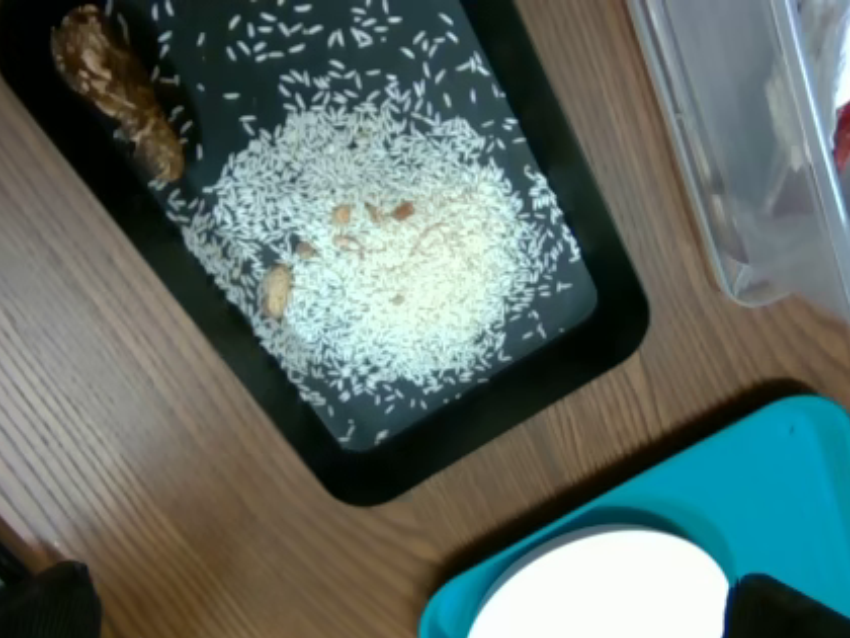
- gripper advance to level with the teal tray at (761, 493): 281 mm
- the teal tray at (761, 493) side relative to gripper (left/right): Right
- gripper lateral delta to the black tray at (369, 476): Left by 26 mm
